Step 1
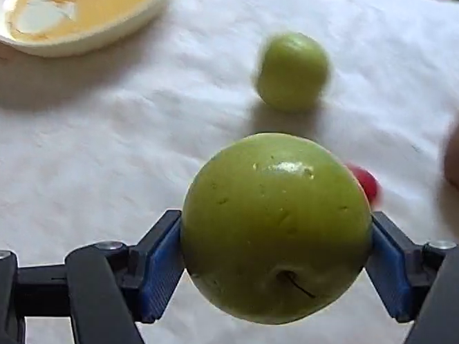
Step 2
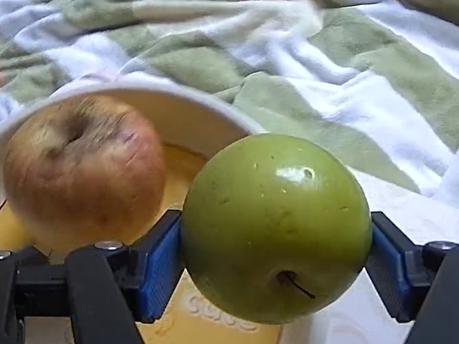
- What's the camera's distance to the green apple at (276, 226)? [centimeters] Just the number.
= 11.2
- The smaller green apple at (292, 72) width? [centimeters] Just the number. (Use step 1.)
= 4.6
